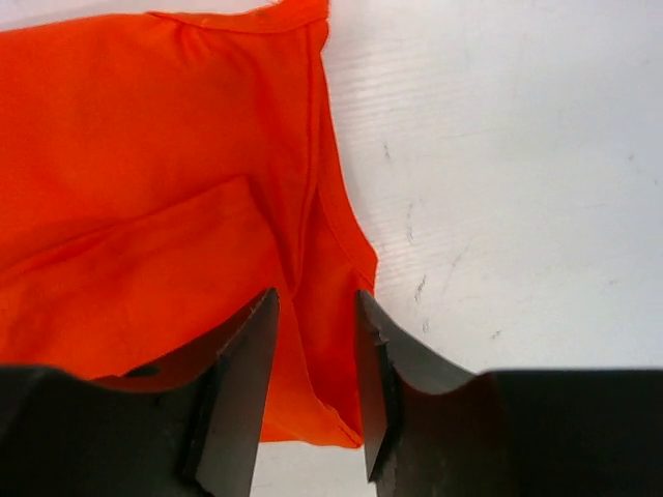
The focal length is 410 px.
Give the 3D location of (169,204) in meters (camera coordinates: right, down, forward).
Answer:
(-0.081, -0.025, 0.201)

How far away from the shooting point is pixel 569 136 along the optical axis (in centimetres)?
21.3

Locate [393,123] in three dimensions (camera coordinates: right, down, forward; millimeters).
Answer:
(31, -66, 203)

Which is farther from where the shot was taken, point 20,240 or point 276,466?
point 276,466

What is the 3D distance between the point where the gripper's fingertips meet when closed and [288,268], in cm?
6.9

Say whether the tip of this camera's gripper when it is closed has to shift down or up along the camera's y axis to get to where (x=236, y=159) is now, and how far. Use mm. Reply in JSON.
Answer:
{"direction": "up", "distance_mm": 63}

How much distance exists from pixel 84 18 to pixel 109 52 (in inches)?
0.64

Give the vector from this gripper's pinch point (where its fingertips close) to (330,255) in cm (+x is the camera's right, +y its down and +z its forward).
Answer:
(0.6, -1.6, 6.9)

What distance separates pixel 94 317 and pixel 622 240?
0.301 meters

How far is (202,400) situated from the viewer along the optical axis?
0.065m

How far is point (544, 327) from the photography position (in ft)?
0.822

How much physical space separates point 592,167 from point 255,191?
0.598 feet

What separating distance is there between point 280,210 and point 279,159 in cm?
2.5

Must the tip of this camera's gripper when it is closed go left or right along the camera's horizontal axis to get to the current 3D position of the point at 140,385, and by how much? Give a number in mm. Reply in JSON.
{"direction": "left", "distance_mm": 23}

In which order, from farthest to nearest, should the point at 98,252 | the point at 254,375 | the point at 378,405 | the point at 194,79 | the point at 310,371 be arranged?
1. the point at 310,371
2. the point at 98,252
3. the point at 194,79
4. the point at 254,375
5. the point at 378,405

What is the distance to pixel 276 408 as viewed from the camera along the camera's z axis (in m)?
0.221

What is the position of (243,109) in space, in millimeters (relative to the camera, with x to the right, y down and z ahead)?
(-42, -69, 192)

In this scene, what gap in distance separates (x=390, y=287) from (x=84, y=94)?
0.585 ft

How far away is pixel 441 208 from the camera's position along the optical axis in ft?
0.720

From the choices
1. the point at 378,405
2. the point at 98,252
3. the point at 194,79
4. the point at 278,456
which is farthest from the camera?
the point at 278,456

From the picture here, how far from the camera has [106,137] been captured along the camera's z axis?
187 millimetres

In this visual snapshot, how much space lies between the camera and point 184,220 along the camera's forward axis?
204mm

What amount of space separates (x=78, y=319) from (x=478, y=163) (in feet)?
0.748

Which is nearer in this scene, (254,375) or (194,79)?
(254,375)

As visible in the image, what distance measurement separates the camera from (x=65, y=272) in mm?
207

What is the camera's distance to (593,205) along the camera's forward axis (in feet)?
0.745

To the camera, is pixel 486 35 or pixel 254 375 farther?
pixel 486 35
